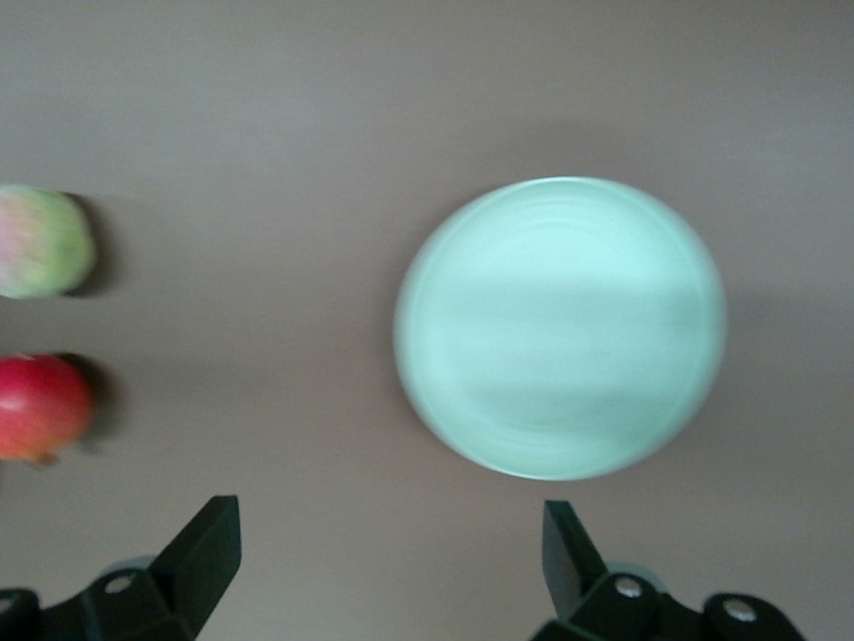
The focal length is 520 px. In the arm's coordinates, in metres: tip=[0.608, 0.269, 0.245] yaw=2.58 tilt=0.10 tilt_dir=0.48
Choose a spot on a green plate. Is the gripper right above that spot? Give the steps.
Green plate: pixel (562, 317)
Where the gripper would land: (428, 340)
Error right in the picture ≈ 0.101 m
Error up in the picture ≈ 0.016 m
Picture right, in the arm's axes = (cos(yaw), sin(yaw)) = (cos(2.58), sin(2.58)) = (-0.846, 0.533)
Picture up, in the arm's axes = (-sin(yaw), cos(yaw)) = (-0.533, -0.846)
Move = error right * picture right + error up * picture up = 0.101 * (-0.846, 0.533) + 0.016 * (-0.533, -0.846) = (-0.094, 0.040) m
New position = tip + move = (0.608, 0.269) + (-0.094, 0.040) = (0.514, 0.309) m
Length of the move = sqrt((-0.094)^2 + 0.040^2) = 0.102 m
Lined up (within 0.02 m)? 0.102 >= 0.02, so no
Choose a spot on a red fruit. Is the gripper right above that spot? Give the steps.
Red fruit: pixel (46, 397)
Where the gripper would land: (428, 340)
Error right in the picture ≈ -0.275 m
Error up in the picture ≈ -0.031 m
Picture right, in the arm's axes = (cos(yaw), sin(yaw)) = (cos(2.58), sin(2.58)) = (-0.846, 0.533)
Picture up, in the arm's axes = (-sin(yaw), cos(yaw)) = (-0.533, -0.846)
Move = error right * picture right + error up * picture up = -0.275 * (-0.846, 0.533) + (-0.031) * (-0.533, -0.846) = (0.249, -0.120) m
New position = tip + move = (0.608, 0.269) + (0.249, -0.120) = (0.857, 0.149) m
Length of the move = sqrt(0.249^2 + (-0.120)^2) = 0.276 m
Lined up (within 0.02 m)? 0.276 >= 0.02, so no
